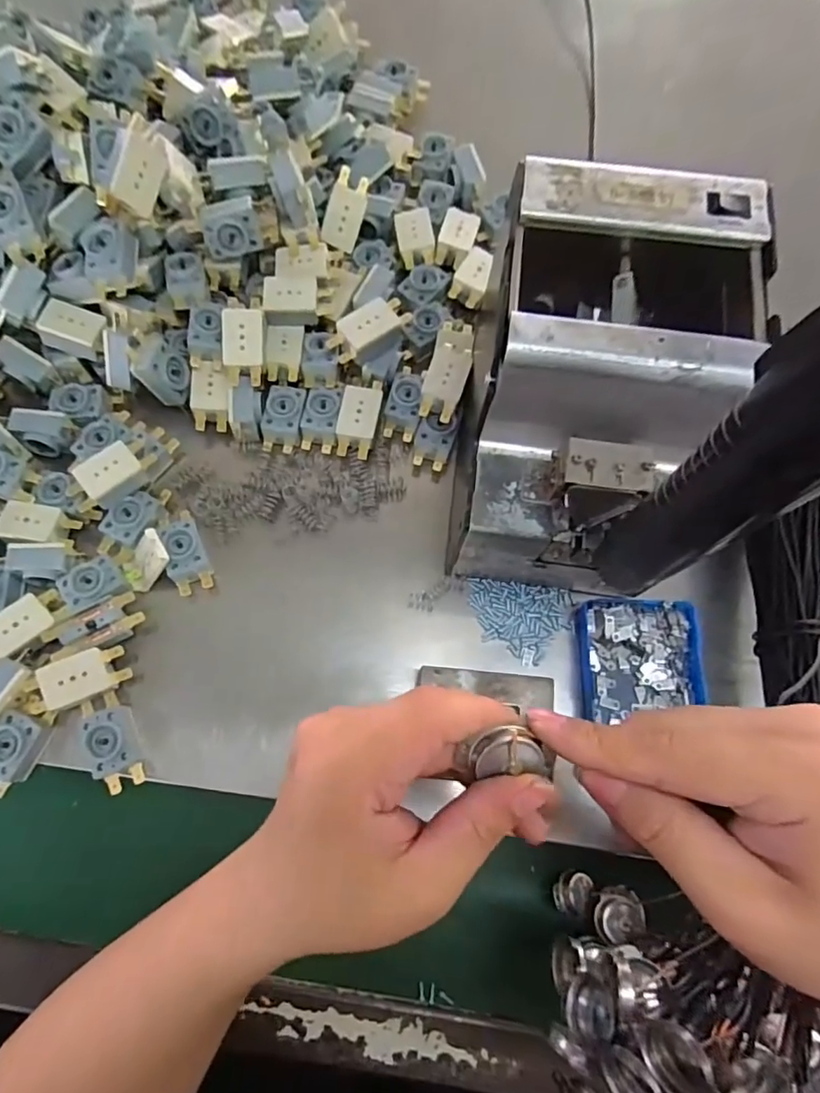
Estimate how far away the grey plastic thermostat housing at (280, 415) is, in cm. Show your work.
Edges: (293, 387), (283, 453)
Physical size: about 4.8 cm
Size in pixels = sqrt((293 - 283)^2 + (453 - 387)^2) = 67 px
Focal length: about 540 px
Depth = focal length * physical size / size in pixels = 540 * 4.8 / 67 = 38.7 cm
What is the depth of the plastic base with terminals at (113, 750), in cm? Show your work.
Edges: (88, 703), (116, 795)
Physical size: about 5.9 cm
Size in pixels = sqrt((116 - 88)^2 + (795 - 703)^2) = 96 px
Depth = focal length * physical size / size in pixels = 540 * 5.9 / 96 = 33.2 cm
